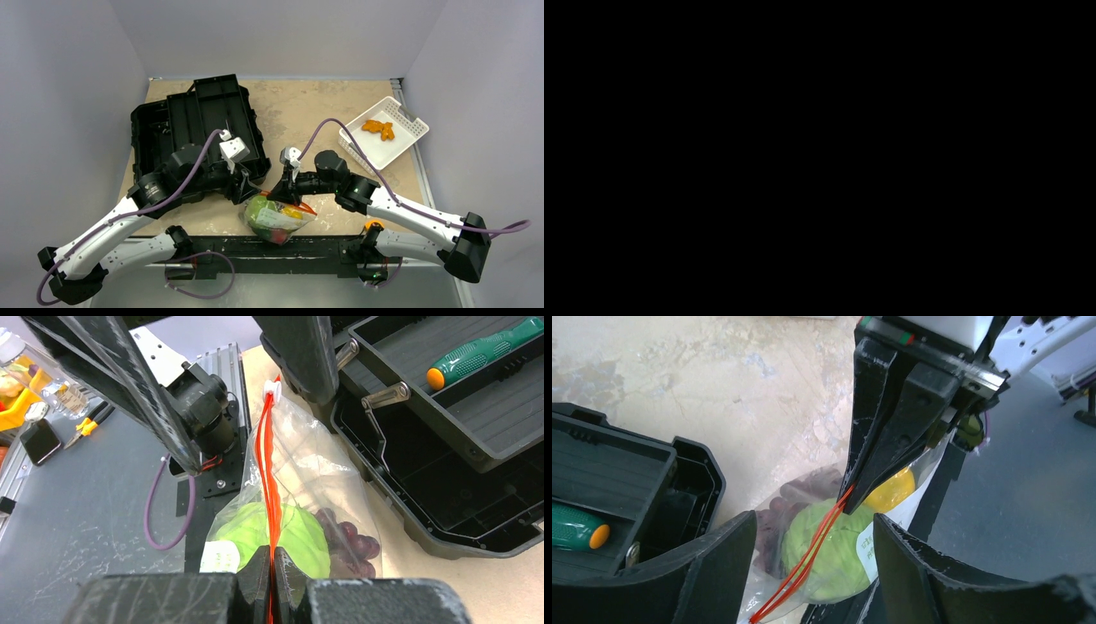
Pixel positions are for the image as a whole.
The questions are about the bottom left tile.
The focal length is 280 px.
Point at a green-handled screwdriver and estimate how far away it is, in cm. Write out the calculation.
Position in the image: (480, 354)
Opposite edges: (478, 338), (490, 362)
Apparent span = √((490 − 478)² + (362 − 338)²) = 27 px
True span ≈ 1.9 cm
Depth = focal length × true span ÷ apparent span = 280 × 1.9 ÷ 27 = 19.7 cm
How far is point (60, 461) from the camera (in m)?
0.60
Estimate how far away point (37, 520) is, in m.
0.52
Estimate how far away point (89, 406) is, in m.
0.69
